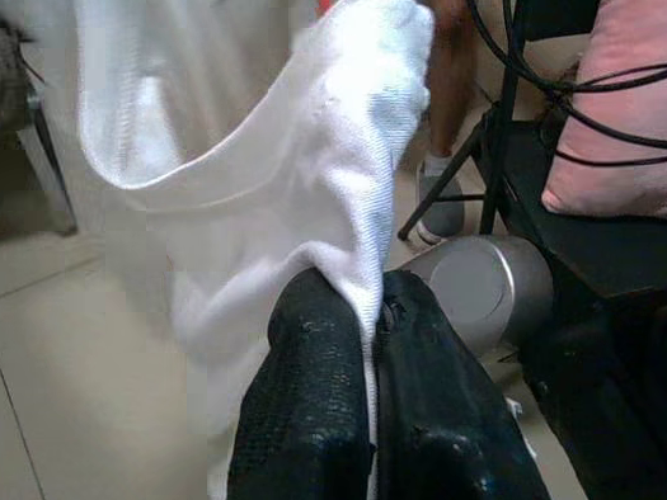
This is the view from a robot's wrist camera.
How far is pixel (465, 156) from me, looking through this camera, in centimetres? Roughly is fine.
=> 90 centimetres, roughly.
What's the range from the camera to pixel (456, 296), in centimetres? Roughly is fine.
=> Pixel (456, 296) sits about 36 centimetres away.
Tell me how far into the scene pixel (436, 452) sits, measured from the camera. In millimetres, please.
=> Estimated at 59 millimetres.
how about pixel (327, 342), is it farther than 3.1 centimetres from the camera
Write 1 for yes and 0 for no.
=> 1
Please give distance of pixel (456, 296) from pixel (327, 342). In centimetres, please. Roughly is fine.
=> Approximately 31 centimetres.
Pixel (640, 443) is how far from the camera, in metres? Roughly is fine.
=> Somewhere near 0.27 metres.
